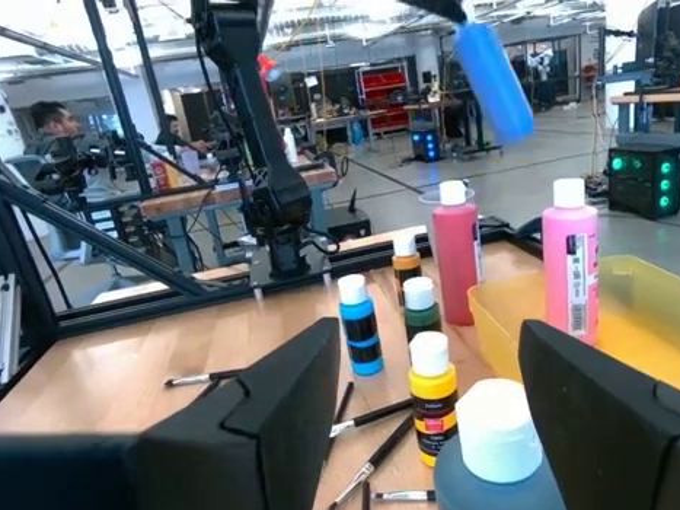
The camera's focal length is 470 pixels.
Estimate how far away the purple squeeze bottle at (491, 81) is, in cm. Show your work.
Real size ≈ 5.0 cm
Endpoints: (472, 90), (514, 71)
Size in pixels = sqrt((514 - 472)^2 + (90 - 71)^2) = 46 px
Depth = focal length * real size / size in pixels = 470 * 5.0 / 46 = 51.1 cm
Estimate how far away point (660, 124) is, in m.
3.589
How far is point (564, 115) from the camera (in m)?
5.534
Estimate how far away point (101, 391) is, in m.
0.524
